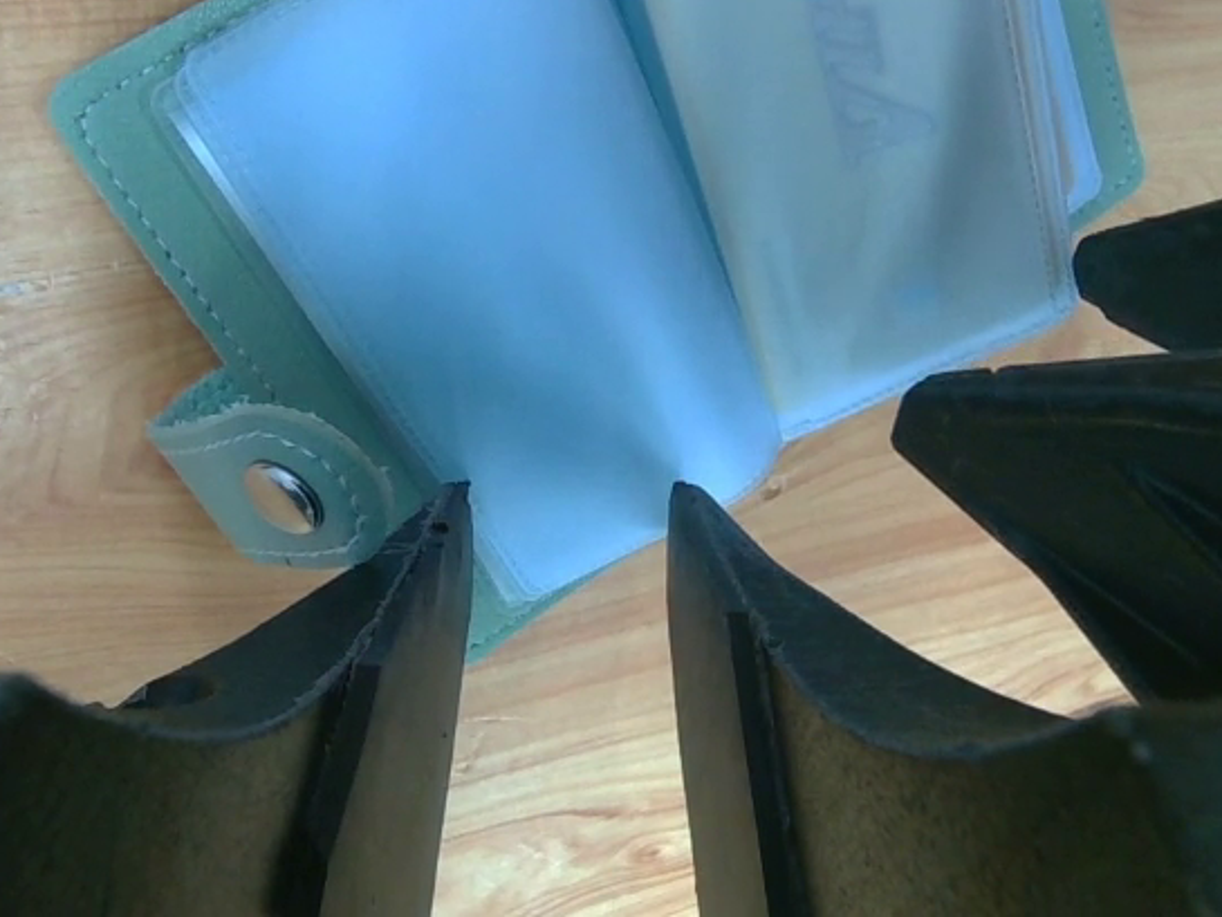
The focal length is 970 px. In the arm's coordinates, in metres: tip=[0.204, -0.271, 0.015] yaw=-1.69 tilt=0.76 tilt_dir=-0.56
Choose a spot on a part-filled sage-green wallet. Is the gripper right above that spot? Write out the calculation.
Part-filled sage-green wallet: pixel (626, 160)
Going straight down, the gripper lands at: (560, 497)
Error right in the image ≈ 0.009 m
Error up in the image ≈ 0.051 m
Image right, in the arm's axes = (cos(yaw), sin(yaw)) = (cos(-1.69), sin(-1.69)) = (-0.119, -0.993)
Image up, in the arm's axes = (-sin(yaw), cos(yaw)) = (0.993, -0.119)
Move = error right × image right + error up × image up = 0.009 × (-0.119, -0.993) + 0.051 × (0.993, -0.119) = (0.050, -0.015) m
Goal = tip + move = (0.204, -0.271) + (0.050, -0.015) = (0.254, -0.286) m
Distance to move = √(0.050² + (-0.015)²) = 0.052 m
Lined up (within 0.02 m)? 0.052 ≥ 0.02, so no
